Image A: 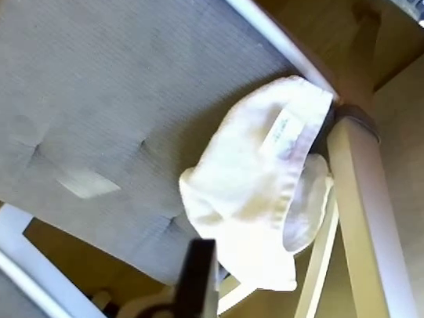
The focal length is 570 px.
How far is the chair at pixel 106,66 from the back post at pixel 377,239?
0.354 m

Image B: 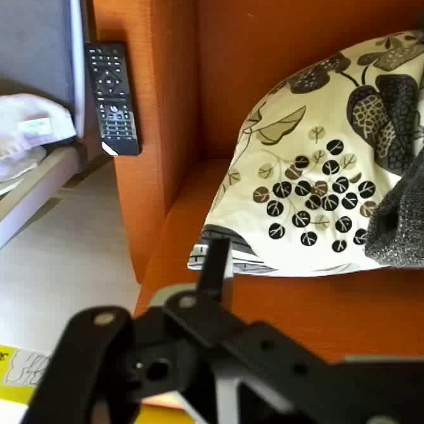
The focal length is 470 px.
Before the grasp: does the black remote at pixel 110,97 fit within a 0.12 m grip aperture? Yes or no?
Yes

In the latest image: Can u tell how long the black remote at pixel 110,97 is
0.159 m

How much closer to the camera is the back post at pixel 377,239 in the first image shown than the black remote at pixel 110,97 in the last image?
0.148 m

